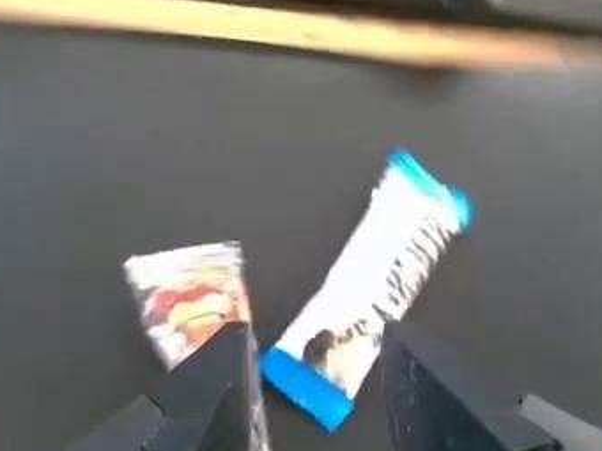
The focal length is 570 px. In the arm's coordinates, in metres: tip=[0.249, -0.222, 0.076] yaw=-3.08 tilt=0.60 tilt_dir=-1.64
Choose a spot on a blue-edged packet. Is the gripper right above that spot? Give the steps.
Blue-edged packet: at (319, 361)
Spot straight below the gripper: (280, 359)
Error right in the image ≈ 0.012 m
Error up in the image ≈ -0.001 m
Image right, in the arm's axes = (cos(yaw), sin(yaw)) = (cos(-3.08), sin(-3.08)) = (-0.998, -0.062)
Image up, in the arm's axes = (-sin(yaw), cos(yaw)) = (0.062, -0.998)
Move = error right * image right + error up * image up = 0.012 * (-0.998, -0.062) + (-0.001) * (0.062, -0.998) = (-0.012, 0.000) m
Goal = tip + move = (0.249, -0.222) + (-0.012, 0.000) = (0.237, -0.222) m
Distance to move = sqrt((-0.012)^2 + 0.000^2) = 0.012 m
Lined up (within 0.02 m)? 0.012 < 0.02, so yes
